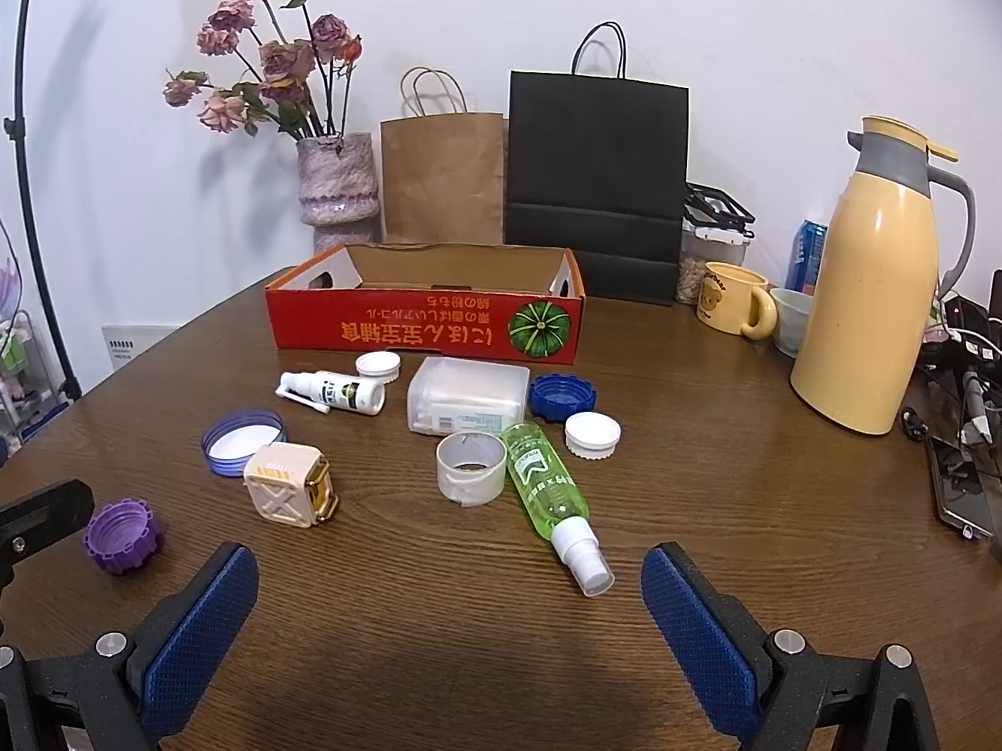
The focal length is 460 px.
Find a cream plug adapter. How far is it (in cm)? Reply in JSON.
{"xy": [291, 483], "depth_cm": 24.3}
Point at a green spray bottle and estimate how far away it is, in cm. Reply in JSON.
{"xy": [550, 497], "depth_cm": 24.5}
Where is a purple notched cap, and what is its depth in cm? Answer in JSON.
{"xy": [122, 534], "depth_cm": 23.5}
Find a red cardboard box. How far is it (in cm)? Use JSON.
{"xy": [426, 324], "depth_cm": 44.1}
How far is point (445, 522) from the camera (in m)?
0.27
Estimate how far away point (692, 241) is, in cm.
56.1
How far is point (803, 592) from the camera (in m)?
0.20
